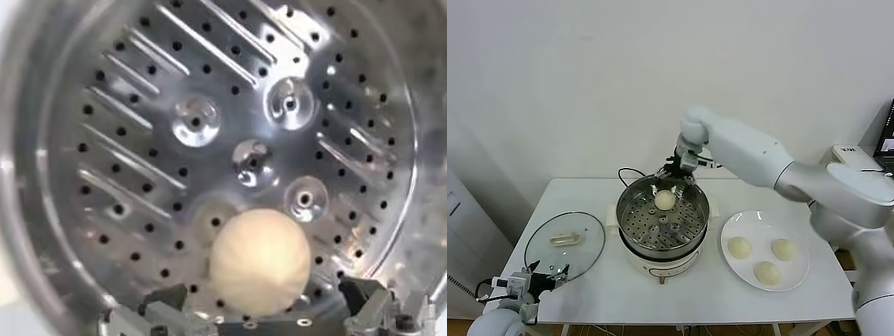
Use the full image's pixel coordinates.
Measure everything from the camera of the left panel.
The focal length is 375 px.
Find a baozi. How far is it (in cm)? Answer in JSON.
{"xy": [260, 261], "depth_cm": 23.6}
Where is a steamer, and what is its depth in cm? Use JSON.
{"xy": [388, 124], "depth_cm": 30.0}
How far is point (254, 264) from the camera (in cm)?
23.7
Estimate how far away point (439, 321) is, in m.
0.542
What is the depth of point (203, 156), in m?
0.266
